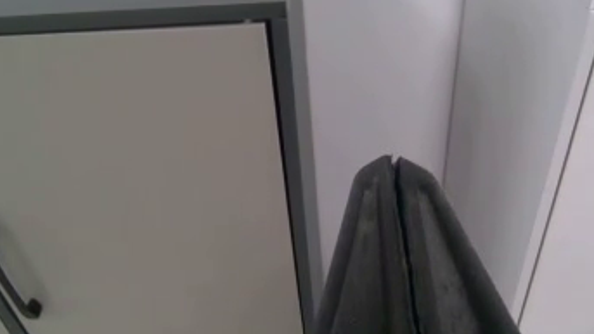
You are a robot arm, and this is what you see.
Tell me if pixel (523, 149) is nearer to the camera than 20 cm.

no

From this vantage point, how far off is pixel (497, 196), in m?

0.400 m

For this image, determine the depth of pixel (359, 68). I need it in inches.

20.5 in

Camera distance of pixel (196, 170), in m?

0.325 m

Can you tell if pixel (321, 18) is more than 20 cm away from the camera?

yes

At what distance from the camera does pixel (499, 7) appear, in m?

0.389 m

